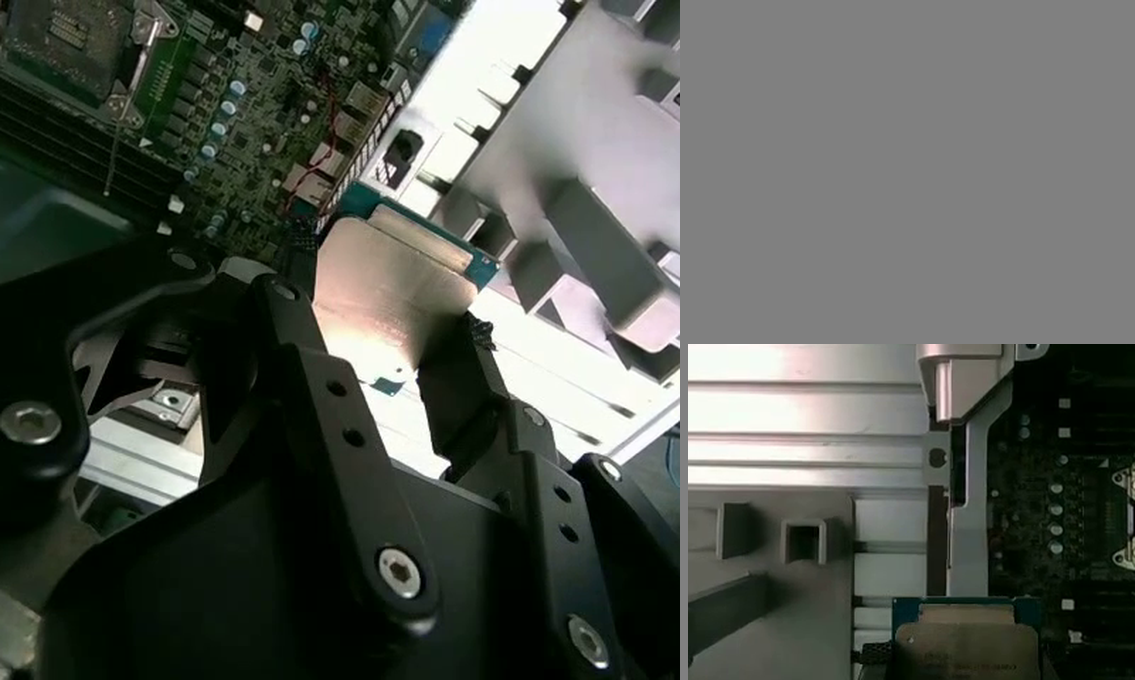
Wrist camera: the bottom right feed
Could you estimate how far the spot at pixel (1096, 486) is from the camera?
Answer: It's 35.7 cm away.
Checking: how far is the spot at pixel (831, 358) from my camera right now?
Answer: Approximately 39.1 cm.
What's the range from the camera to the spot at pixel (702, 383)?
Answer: Roughly 39.9 cm from the viewpoint.
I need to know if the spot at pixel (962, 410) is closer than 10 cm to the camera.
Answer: no
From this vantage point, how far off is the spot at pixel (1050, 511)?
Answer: 35.4 cm.
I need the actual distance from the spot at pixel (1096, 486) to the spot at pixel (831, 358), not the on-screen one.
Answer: Around 21.7 cm, point to point.
